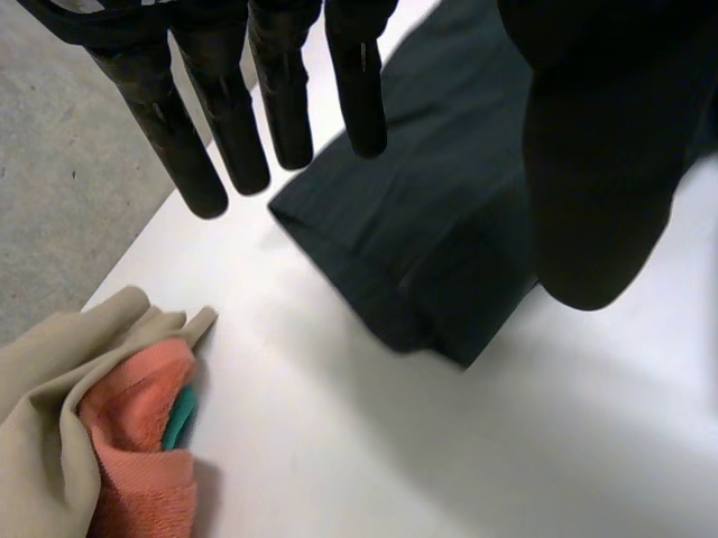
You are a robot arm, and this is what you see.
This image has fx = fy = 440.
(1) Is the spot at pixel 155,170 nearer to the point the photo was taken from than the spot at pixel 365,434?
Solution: no
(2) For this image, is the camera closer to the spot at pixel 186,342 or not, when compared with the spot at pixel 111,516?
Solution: no
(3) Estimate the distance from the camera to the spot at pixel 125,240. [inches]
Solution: 22.5
